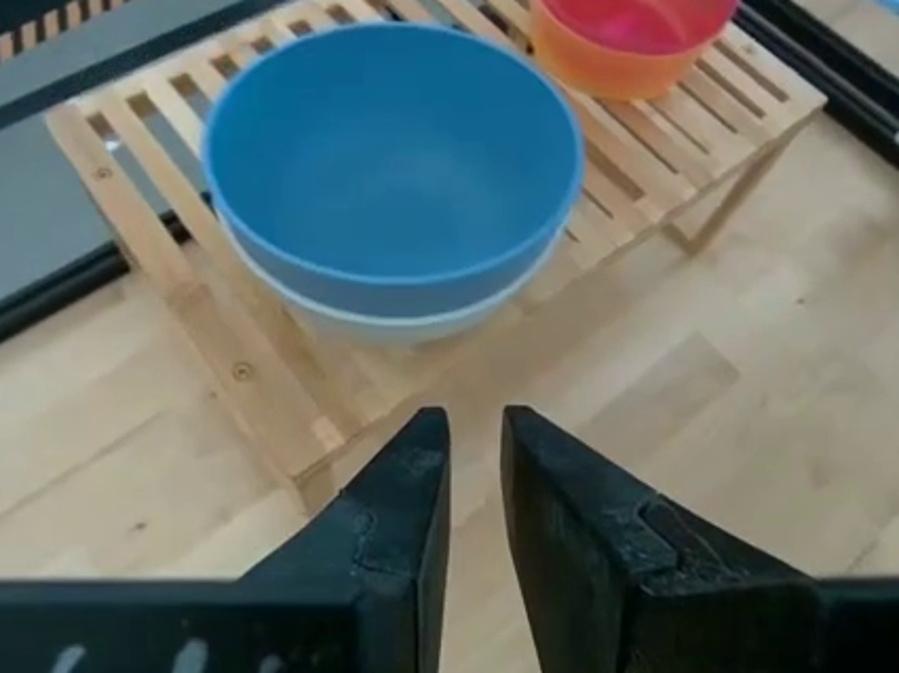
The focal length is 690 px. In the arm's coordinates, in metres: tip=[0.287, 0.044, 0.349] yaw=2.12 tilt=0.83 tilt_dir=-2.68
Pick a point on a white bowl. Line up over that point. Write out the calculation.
White bowl: pixel (383, 330)
Where the gripper would land: (385, 615)
Gap right in the picture ≈ -0.013 m
Gap up in the picture ≈ 0.088 m
Picture right, in the arm's axes = (cos(yaw), sin(yaw)) = (cos(2.12), sin(2.12)) = (-0.522, 0.853)
Picture up, in the arm's axes = (-sin(yaw), cos(yaw)) = (-0.853, -0.522)
Move = gap right × picture right + gap up × picture up = -0.013 × (-0.522, 0.853) + 0.088 × (-0.853, -0.522) = (-0.068, -0.057) m
New position = tip + move = (0.287, 0.044) + (-0.068, -0.057) = (0.219, -0.013) m
Distance to move = √((-0.068)² + (-0.057)²) = 0.089 m
Lined up already (within 0.02 m)? 0.089 ≥ 0.02, so no
